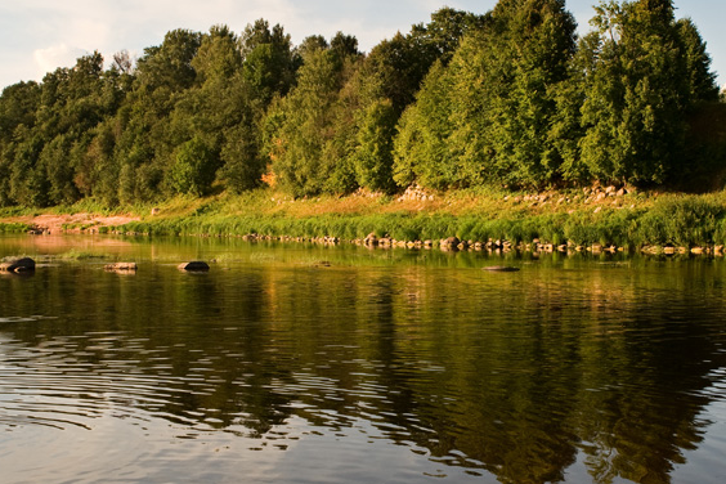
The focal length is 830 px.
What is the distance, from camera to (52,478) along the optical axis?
9.16 metres

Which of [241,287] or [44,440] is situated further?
[241,287]

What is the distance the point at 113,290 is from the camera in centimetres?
3056

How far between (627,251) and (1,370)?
42182mm

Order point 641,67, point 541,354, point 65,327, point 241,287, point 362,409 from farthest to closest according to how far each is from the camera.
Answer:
point 641,67 → point 241,287 → point 65,327 → point 541,354 → point 362,409

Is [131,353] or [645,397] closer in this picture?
[645,397]

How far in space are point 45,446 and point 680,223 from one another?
46199 millimetres

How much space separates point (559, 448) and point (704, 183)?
55.1 meters

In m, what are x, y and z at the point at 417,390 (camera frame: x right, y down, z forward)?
(0.90, 2.45, 13.58)

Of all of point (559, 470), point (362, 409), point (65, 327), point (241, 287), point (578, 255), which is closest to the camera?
point (559, 470)

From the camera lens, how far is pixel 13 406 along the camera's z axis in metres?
12.6

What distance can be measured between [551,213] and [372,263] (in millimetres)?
21920

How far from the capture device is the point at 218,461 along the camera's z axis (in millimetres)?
9830

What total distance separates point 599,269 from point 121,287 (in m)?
21.1

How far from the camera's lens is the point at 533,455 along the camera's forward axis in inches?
395

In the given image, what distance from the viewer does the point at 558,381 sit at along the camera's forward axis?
46.6 feet

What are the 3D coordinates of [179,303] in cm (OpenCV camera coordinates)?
(-587, 196, 2628)

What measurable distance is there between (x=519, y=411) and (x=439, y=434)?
5.54 feet

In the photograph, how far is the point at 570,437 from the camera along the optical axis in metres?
10.8

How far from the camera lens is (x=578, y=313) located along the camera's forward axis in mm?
23116

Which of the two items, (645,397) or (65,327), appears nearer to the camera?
(645,397)

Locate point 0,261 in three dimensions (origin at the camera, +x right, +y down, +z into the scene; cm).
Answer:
(-2026, 112, 4574)

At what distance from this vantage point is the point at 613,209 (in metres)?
57.1
